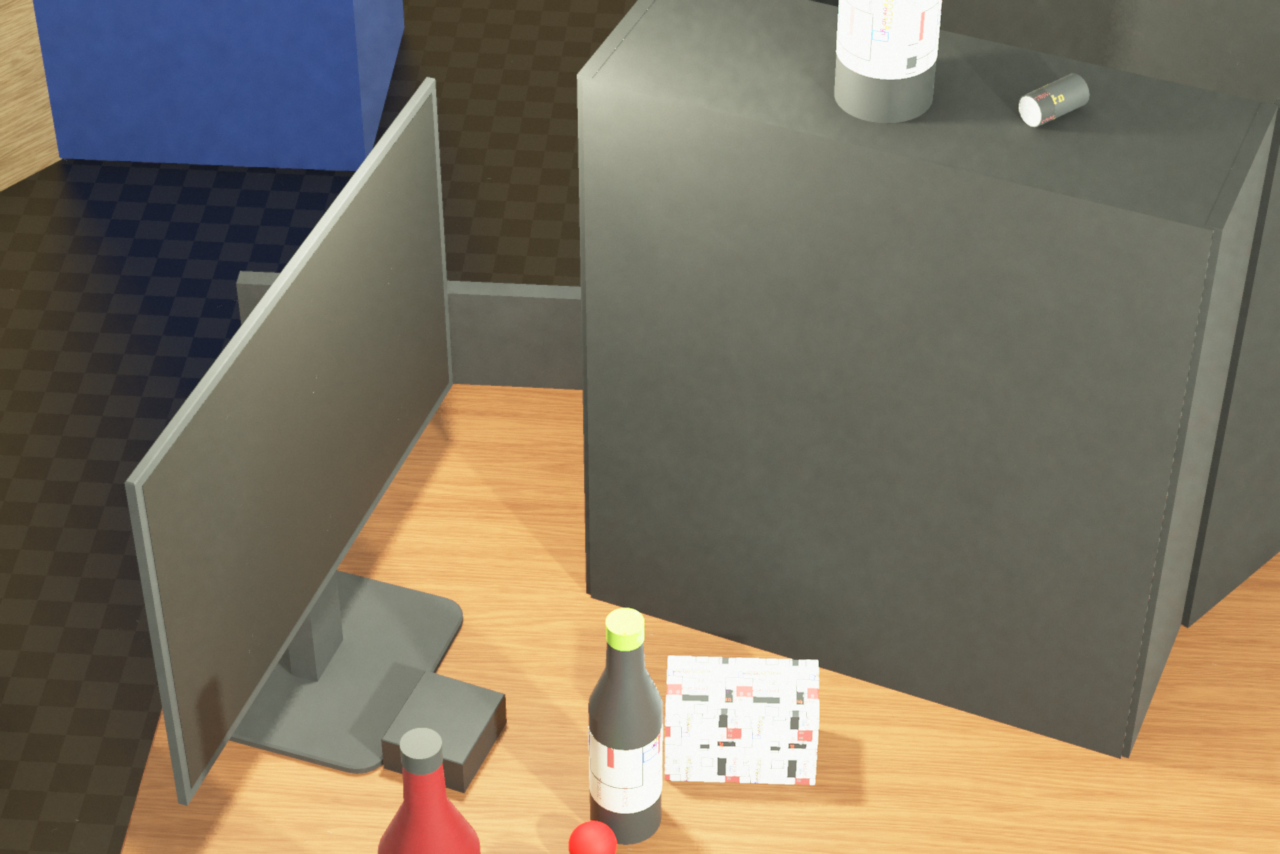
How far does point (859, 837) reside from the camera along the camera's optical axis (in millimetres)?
2222

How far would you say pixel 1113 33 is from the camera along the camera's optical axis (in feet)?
11.181

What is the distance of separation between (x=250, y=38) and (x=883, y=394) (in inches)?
92.24

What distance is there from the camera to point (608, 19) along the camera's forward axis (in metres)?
4.777

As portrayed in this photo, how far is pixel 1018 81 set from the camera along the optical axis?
207.1 cm

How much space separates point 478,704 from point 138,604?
146.1 centimetres

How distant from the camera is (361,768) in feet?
7.446

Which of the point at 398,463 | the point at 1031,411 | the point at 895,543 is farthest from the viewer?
the point at 398,463

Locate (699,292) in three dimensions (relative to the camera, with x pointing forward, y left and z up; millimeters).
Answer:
(2158, -48, 109)

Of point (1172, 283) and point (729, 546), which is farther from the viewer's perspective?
point (729, 546)

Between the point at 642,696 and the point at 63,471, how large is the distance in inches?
75.80

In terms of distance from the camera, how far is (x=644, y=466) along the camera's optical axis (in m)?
2.306

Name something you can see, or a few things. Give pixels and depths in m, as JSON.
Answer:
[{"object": "bottle", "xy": [625, 736], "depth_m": 2.130}, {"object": "box", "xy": [741, 720], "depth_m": 2.218}]

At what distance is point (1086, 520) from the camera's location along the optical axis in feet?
7.021

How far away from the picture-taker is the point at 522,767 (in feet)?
7.485

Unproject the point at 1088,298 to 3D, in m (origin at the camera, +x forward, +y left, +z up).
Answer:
(2.005, -0.337, 0.097)

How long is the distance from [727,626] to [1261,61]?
4.639 feet
